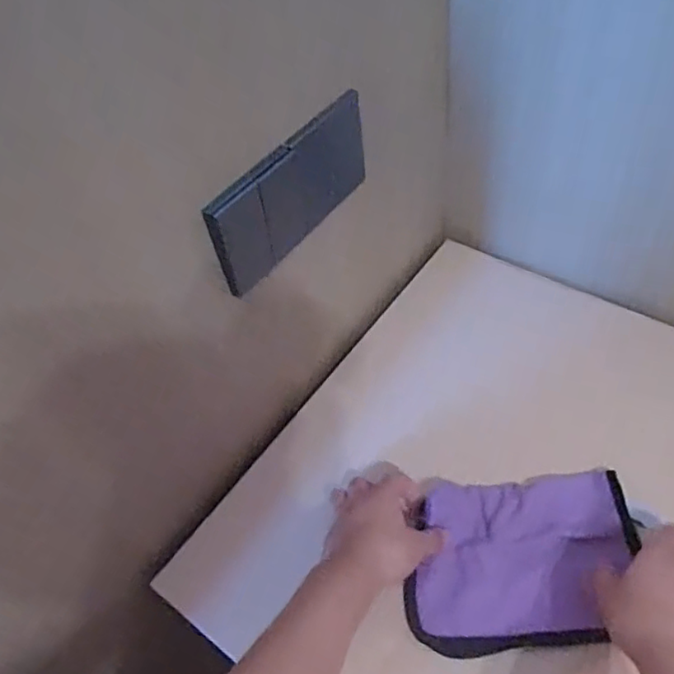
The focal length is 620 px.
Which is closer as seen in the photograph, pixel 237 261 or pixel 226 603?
pixel 237 261

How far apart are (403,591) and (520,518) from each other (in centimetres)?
11.7

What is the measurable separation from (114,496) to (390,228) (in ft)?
1.219

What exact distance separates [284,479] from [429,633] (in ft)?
0.622

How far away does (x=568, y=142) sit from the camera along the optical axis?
2.083 ft

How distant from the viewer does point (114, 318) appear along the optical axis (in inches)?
16.54

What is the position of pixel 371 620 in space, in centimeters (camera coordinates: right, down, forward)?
(2.7, 22.3, 48.8)

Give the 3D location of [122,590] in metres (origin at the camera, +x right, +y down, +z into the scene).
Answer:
(-0.180, 0.213, 0.520)

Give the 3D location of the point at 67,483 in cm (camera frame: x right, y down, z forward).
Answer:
(-19.2, 10.5, 44.3)

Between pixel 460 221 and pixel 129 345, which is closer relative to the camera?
pixel 129 345

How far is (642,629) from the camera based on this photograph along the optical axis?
0.376m

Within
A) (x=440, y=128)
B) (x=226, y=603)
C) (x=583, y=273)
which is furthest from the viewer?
(x=583, y=273)

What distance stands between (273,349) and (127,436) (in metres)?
0.160

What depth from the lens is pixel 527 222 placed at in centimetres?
70.0

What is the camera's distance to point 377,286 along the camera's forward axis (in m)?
0.677

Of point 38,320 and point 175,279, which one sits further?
point 175,279

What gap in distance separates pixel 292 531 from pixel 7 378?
0.971 feet

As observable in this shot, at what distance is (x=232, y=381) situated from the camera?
552 millimetres

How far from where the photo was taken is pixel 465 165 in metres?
0.670

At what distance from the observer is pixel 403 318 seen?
0.685 meters

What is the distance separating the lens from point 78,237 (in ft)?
1.189

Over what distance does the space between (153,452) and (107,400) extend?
0.255 ft

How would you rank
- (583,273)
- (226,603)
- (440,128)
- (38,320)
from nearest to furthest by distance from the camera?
1. (38,320)
2. (226,603)
3. (440,128)
4. (583,273)
